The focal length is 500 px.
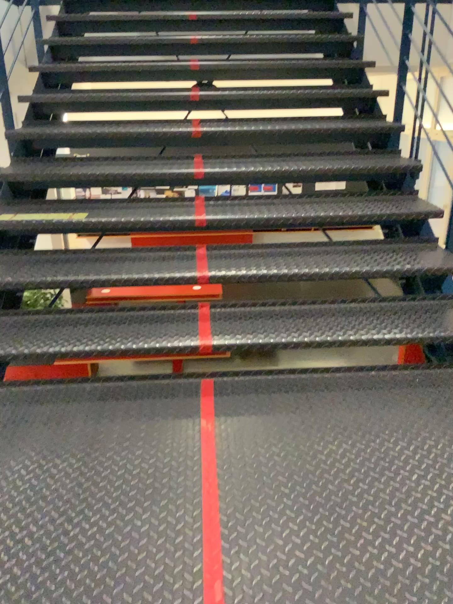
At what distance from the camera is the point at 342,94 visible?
3.01 metres

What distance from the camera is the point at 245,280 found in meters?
2.19

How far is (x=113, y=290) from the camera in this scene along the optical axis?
6.87 ft

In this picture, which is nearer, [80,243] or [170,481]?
[170,481]

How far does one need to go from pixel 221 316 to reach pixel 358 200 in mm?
936

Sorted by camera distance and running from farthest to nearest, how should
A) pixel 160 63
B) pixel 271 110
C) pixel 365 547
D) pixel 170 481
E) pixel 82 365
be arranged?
pixel 160 63, pixel 271 110, pixel 82 365, pixel 170 481, pixel 365 547

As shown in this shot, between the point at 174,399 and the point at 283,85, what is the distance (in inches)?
85.7

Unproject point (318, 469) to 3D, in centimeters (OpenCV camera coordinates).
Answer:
(27, 51, 148)

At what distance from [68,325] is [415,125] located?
2202 mm

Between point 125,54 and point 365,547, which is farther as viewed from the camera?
point 125,54

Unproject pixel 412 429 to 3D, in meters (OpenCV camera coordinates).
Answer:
(0.61, 0.44, 1.65)

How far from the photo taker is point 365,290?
89.4 inches

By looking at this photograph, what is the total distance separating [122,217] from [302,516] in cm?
160

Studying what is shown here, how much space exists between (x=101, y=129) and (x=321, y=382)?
6.44 ft

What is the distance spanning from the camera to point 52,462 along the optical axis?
4.99 ft

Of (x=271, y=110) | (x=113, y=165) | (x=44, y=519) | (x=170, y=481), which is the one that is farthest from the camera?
(x=271, y=110)

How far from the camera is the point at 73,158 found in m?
2.76

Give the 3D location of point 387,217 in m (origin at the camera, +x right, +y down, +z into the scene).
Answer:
(0.77, -0.38, 2.41)

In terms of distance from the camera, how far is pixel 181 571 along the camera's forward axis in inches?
46.1

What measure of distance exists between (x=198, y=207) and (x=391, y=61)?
5.49ft

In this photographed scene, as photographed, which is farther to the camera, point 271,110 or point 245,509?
point 271,110

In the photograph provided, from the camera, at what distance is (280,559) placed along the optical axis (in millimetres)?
1194

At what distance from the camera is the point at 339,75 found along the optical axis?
3133mm
